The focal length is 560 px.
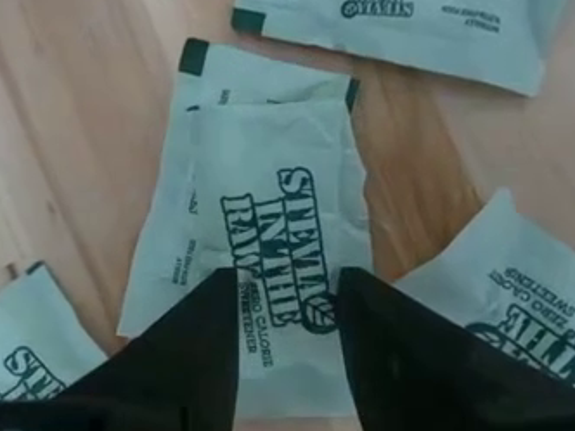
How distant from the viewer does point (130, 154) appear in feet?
0.351

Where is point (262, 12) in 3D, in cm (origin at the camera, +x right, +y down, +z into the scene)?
(-0.5, -3.7, 10.2)

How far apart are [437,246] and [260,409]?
0.044 meters

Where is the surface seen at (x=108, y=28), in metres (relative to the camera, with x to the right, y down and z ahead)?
(-0.035, -0.036, 0.106)

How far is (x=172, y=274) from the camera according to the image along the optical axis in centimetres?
10.4

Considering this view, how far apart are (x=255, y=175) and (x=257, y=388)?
0.039 m

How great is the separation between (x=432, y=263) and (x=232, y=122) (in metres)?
0.043

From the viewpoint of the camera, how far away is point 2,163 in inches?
4.28

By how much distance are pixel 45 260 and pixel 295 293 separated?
0.166 ft

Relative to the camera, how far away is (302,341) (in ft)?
0.337

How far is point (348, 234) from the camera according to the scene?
101mm

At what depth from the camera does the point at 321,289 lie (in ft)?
0.334

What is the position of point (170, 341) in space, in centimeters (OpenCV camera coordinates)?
(-1.6, 1.7, 7.4)

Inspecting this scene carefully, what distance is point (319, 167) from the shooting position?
0.100 m

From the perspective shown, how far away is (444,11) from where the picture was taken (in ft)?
0.325

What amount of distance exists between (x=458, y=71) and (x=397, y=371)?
53 millimetres

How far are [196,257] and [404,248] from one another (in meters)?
0.038

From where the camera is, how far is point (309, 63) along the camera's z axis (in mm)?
104
